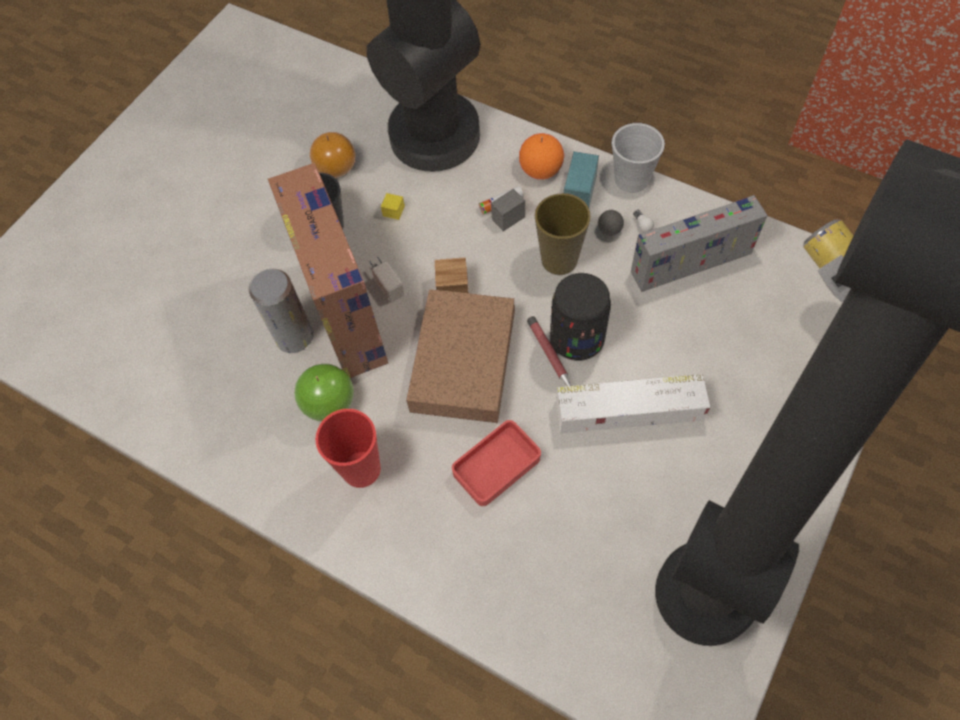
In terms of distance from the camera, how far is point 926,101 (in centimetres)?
208.4

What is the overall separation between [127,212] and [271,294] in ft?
1.27

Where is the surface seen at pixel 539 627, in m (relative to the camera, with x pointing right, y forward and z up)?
(0.068, 0.974, -0.305)

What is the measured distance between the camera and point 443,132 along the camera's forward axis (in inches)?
49.32

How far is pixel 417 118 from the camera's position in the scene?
1.23 meters

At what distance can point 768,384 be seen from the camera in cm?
110.1

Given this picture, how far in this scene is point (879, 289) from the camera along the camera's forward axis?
1.747 feet

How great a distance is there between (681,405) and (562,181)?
0.41 metres

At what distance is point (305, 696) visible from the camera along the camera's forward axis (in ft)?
5.90

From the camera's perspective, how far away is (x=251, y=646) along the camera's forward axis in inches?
72.80

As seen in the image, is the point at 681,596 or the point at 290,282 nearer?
the point at 681,596

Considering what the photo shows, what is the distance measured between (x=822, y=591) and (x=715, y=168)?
1171 millimetres

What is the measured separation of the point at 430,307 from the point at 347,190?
27.0 cm

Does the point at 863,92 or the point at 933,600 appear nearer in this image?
the point at 933,600

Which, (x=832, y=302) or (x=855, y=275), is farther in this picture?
(x=832, y=302)

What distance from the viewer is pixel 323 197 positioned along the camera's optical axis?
101.6cm

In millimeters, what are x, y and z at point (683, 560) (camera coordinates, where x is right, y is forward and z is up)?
(194, 816, -191)
